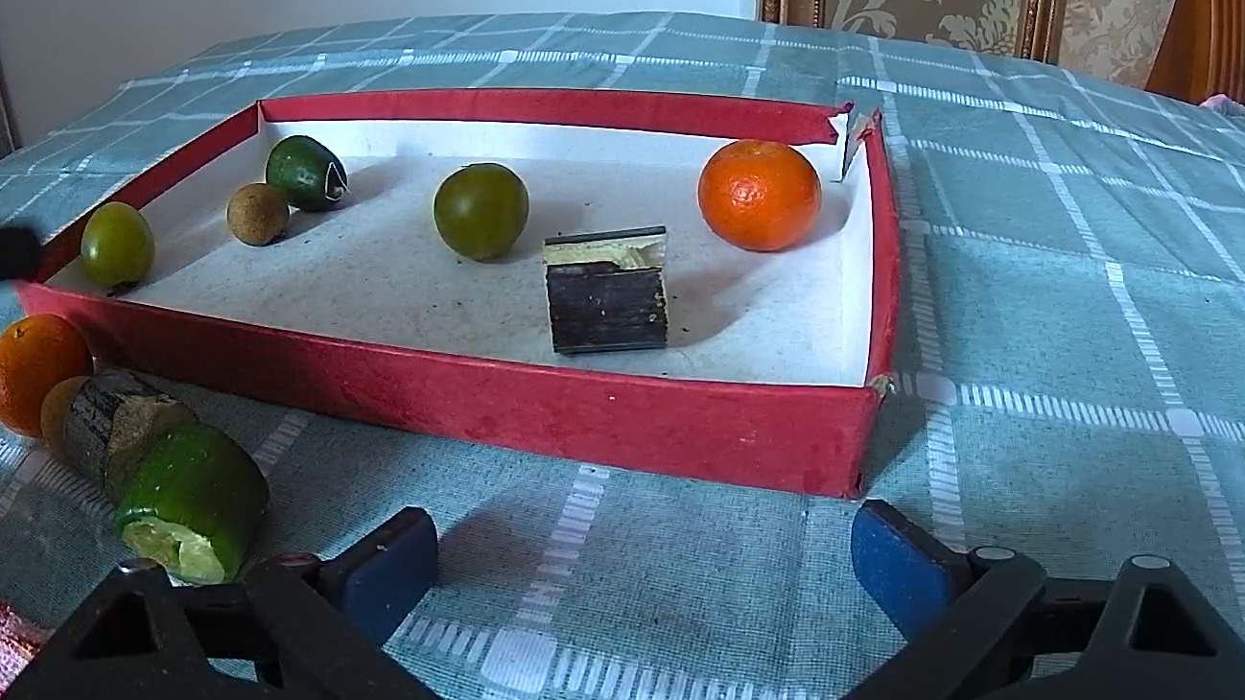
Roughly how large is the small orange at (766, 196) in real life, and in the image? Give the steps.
Actual span ≈ 4.3 cm
Endpoints: (698, 196), (820, 196)
Span in pixels = 820 - 698 = 122 px
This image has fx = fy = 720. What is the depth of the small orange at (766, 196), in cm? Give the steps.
Depth = focal length * actual span / span in pixels = 720 * 4.3 / 122 = 25.4 cm
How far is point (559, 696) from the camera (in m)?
0.129
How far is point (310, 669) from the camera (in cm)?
6.3
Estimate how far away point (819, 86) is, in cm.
43.4
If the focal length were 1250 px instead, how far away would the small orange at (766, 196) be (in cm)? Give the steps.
Depth = focal length * actual span / span in pixels = 1250 * 4.3 / 122 = 44.1 cm
